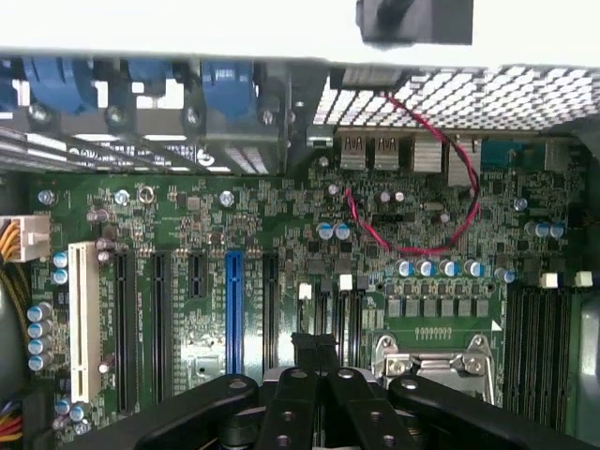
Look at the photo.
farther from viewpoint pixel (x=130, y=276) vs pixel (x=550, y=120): pixel (x=130, y=276)
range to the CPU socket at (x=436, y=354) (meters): 0.21
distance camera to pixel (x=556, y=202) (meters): 0.22
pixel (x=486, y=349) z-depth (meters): 0.22
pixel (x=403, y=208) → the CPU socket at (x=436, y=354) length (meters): 0.09
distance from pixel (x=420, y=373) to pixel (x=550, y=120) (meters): 0.15
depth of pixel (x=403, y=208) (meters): 0.21
